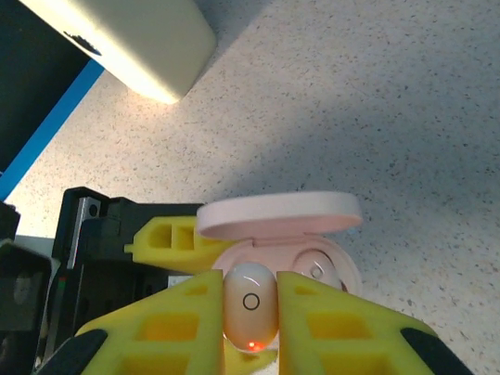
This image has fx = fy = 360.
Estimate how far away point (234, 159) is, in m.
0.41
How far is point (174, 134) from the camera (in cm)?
46.0
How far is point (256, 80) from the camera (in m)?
0.44
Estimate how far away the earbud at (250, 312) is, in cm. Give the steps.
Real span ≈ 2.0 cm
Edges: (250, 263), (250, 351)
Span in pixels = 351 - 263 = 88 px
Depth = focal length * real span / span in pixels = 360 * 2.0 / 88 = 8.2 cm
